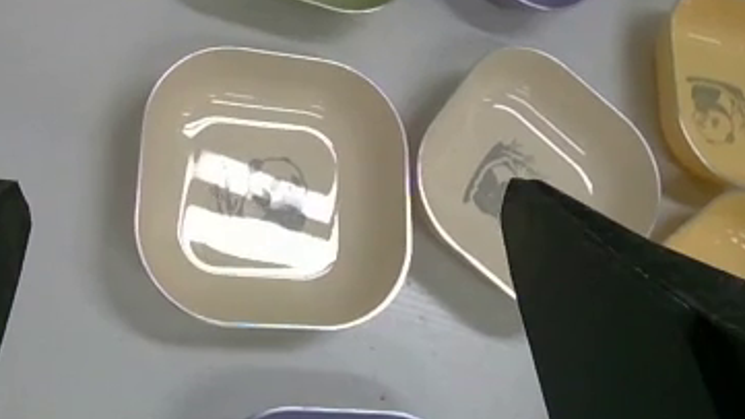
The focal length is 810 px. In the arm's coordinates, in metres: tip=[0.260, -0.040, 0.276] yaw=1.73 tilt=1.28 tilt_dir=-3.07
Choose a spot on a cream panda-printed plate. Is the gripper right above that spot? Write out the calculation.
Cream panda-printed plate: at (523, 118)
Going straight down, the gripper lands at: (116, 340)
Offset right in the picture ≈ 0.240 m
Offset up in the picture ≈ 0.141 m
Picture right, in the arm's axes = (cos(yaw), sin(yaw)) = (cos(1.73), sin(1.73)) = (-0.159, 0.987)
Picture up, in the arm's axes = (-sin(yaw), cos(yaw)) = (-0.987, -0.159)
Move = offset right * picture right + offset up * picture up = 0.240 * (-0.159, 0.987) + 0.141 * (-0.987, -0.159) = (-0.177, 0.214) m
Target = tip + move = (0.260, -0.040) + (-0.177, 0.214) = (0.083, 0.174) m
Distance to move = sqrt((-0.177)^2 + 0.214^2) = 0.278 m
Lined up (within 0.02 m)? 0.278 >= 0.02, so no
